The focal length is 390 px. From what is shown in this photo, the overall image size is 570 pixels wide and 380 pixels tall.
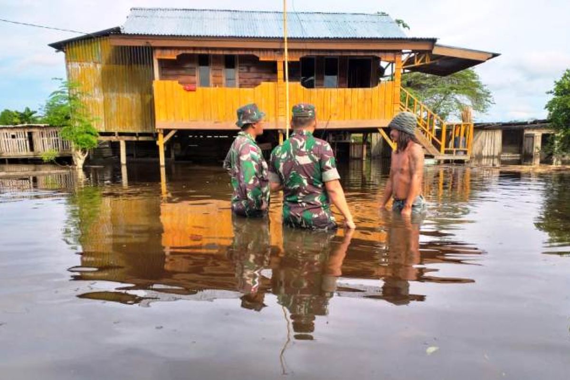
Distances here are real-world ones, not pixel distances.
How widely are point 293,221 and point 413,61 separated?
39.4ft

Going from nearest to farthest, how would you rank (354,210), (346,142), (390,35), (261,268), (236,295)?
(236,295) → (261,268) → (354,210) → (390,35) → (346,142)

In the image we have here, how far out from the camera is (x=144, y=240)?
4.39 metres

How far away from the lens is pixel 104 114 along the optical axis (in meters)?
14.9

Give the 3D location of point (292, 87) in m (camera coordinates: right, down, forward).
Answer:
(0.24, -3.37, 12.91)

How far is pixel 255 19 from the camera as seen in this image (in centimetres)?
1458

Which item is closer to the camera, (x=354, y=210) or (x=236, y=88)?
(x=354, y=210)

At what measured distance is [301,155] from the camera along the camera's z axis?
3.64m

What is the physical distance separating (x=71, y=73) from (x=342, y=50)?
10094 millimetres

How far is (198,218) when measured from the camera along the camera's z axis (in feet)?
18.6

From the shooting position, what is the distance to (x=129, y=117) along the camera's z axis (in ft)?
49.4

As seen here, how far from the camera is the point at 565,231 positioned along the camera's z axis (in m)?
4.95

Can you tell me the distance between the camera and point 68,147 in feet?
54.2

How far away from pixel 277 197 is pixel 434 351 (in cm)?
589

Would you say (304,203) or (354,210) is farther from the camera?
(354,210)

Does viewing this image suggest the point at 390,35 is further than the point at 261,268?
Yes

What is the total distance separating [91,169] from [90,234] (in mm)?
11070

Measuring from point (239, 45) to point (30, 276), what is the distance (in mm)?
10611

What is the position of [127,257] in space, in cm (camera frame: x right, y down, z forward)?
(-151, 65, 375)

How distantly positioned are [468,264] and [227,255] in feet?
7.18

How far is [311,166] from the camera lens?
3.66 metres

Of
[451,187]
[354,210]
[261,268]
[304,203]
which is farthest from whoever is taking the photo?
[451,187]

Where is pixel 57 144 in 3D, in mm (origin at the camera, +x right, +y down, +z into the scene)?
(-9588, -1934, 16547)
